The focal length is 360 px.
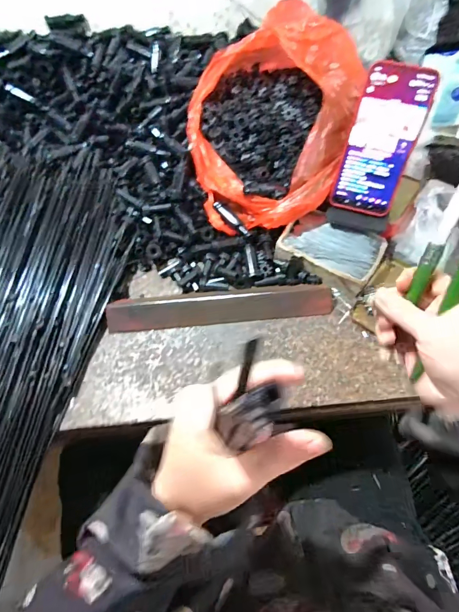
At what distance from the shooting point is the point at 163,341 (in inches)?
18.20

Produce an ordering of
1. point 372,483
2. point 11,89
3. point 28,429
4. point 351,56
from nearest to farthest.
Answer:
1. point 28,429
2. point 351,56
3. point 372,483
4. point 11,89

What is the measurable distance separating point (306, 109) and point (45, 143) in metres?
0.419

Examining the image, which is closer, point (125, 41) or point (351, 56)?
point (351, 56)

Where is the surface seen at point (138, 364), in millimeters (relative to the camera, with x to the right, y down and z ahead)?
(-113, 72, 449)

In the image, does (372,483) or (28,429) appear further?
(372,483)

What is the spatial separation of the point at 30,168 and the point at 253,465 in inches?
19.35

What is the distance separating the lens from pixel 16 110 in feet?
1.987

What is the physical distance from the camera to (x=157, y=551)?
0.208 metres

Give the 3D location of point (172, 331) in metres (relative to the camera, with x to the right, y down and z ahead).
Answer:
(-0.073, 0.032, 0.470)

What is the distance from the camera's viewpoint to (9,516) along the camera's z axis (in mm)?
374

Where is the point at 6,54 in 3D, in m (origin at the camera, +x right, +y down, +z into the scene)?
(-0.368, -0.416, 0.595)

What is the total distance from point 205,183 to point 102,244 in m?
0.162

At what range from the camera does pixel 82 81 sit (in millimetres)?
616

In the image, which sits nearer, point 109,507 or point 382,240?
point 109,507

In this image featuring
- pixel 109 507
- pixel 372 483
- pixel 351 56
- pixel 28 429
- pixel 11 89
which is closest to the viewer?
pixel 109 507

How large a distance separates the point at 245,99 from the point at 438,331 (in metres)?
0.418

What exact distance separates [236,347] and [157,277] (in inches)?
6.16

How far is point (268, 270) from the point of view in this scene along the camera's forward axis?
50.2 cm

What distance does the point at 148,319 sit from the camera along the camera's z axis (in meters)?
0.472

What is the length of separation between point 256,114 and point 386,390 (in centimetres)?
39.6

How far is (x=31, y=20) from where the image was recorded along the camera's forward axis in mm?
643

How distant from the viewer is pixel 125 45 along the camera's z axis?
0.619 meters
